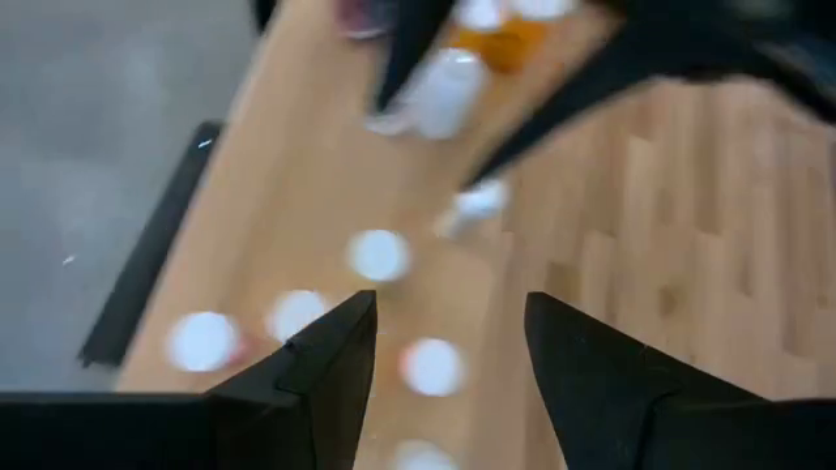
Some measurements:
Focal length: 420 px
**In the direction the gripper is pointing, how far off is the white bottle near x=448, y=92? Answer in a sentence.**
In the pointing direction, the distance still to close between the jaws and the white bottle near x=448, y=92 is 17.5 cm.

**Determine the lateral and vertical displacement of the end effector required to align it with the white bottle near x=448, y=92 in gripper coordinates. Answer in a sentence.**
To center the white bottle near x=448, y=92 on the tool axis, the gripper moves 0.6 cm to the right and 5.2 cm up.

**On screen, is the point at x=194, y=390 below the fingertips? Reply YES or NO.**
YES.

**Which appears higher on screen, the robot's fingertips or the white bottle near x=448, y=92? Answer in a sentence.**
The white bottle near x=448, y=92 is higher in the picture.

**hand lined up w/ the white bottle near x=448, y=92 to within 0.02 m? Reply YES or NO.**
NO

